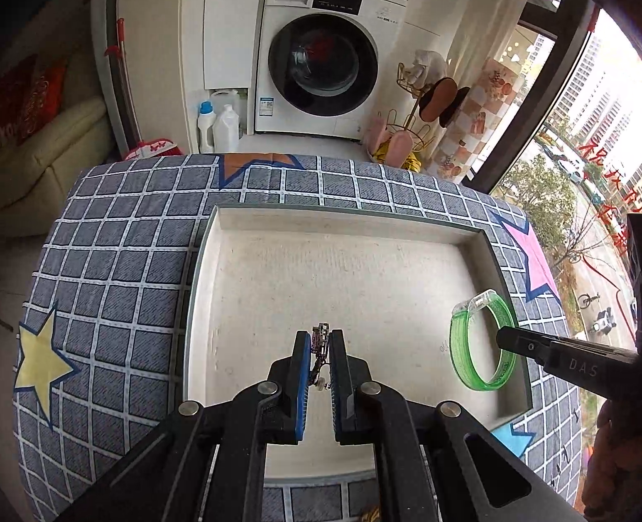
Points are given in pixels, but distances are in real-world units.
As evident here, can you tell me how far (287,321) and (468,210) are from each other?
297 mm

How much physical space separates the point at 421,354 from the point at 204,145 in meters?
1.24

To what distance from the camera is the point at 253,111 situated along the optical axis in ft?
3.67

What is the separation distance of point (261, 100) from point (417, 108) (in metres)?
0.78

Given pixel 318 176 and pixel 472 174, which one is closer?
pixel 318 176

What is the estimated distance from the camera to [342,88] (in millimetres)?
896

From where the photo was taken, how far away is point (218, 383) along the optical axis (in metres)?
0.16

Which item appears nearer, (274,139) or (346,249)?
(346,249)

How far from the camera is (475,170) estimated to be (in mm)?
1066

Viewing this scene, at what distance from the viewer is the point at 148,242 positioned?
0.21 meters

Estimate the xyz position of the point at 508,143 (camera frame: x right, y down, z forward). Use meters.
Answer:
(0.808, -0.522, 0.806)

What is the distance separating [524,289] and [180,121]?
1.17 metres

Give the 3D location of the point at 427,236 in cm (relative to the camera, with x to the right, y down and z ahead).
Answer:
(11.6, -2.7, 26.3)

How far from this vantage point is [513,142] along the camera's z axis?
30.66 inches

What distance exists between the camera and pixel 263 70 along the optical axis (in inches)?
36.07

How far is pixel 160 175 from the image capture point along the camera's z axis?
0.26 meters

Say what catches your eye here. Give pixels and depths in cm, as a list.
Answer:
- shallow white tray [218, 321]: 18.7 cm
- grey checked cloth [110, 279]: 18.5 cm
